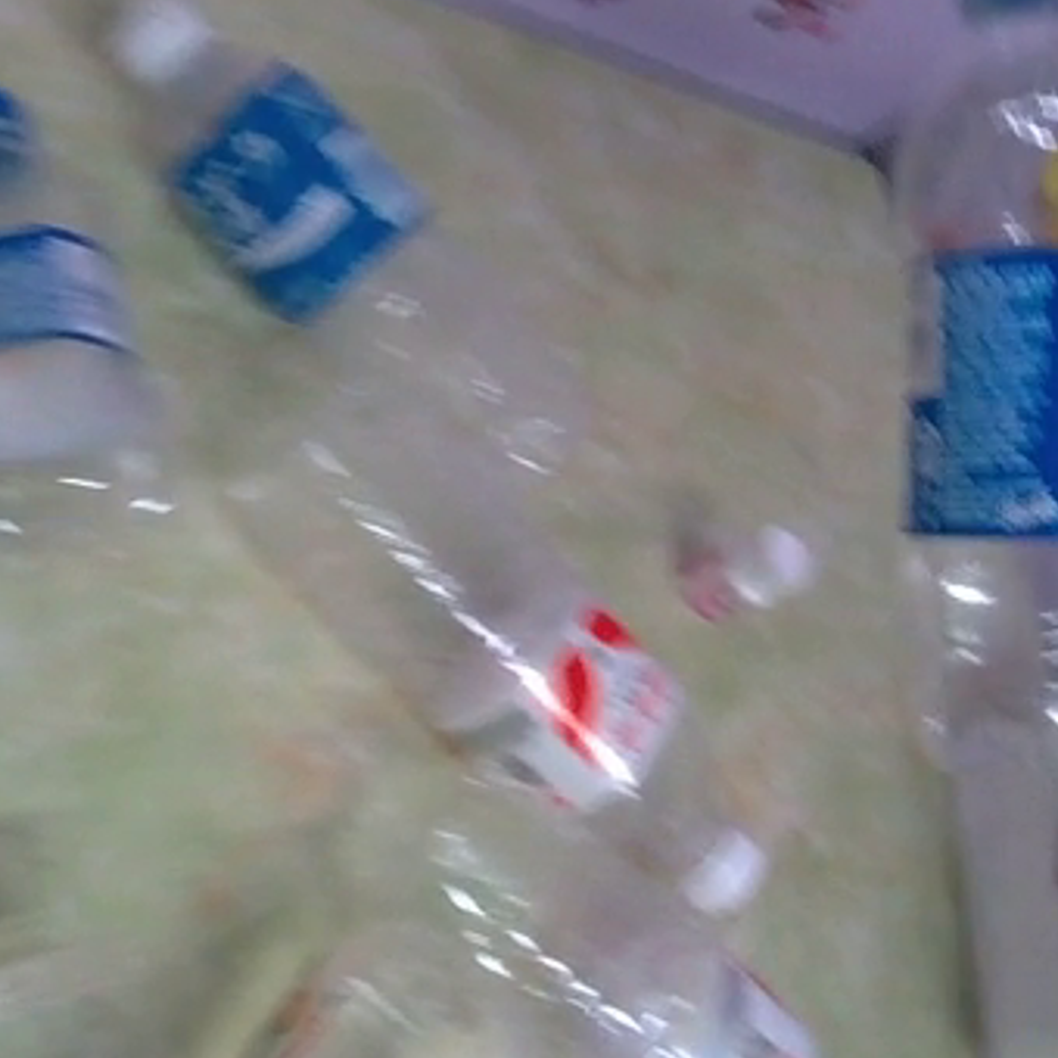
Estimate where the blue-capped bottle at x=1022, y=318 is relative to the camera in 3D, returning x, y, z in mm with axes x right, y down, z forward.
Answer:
(141, -53, 316)
